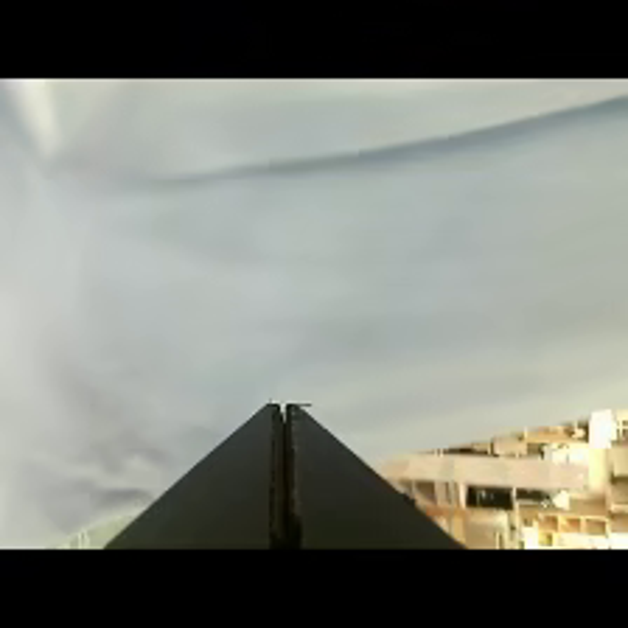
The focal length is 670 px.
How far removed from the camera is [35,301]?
0.906ft

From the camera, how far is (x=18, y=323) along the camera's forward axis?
0.882 ft

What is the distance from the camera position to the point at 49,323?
284 mm

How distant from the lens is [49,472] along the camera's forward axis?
0.288m

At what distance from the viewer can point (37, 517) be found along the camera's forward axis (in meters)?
0.283

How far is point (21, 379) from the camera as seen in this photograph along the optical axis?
27.2 cm
